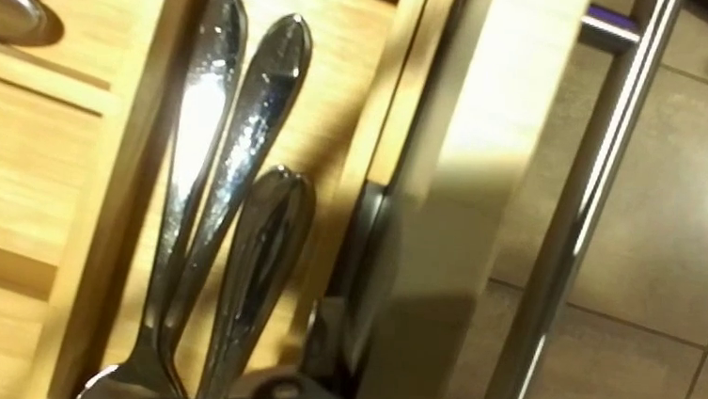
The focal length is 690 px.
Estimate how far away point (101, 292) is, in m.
0.207
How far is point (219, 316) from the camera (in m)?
0.213
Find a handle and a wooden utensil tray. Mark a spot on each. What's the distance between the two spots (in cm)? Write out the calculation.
Handle: at (277, 211), depth ≈ 20.6 cm
Wooden utensil tray: at (1, 211), depth ≈ 21.1 cm
Offset across the image ≈ 8.6 cm
Depth offset = 21.1 − 20.6 = 0.5 cm
Total distance = √(offset across the image² + depth offset²) = √(8.6² + 0.5²) = 8.6 cm
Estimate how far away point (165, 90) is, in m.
0.199
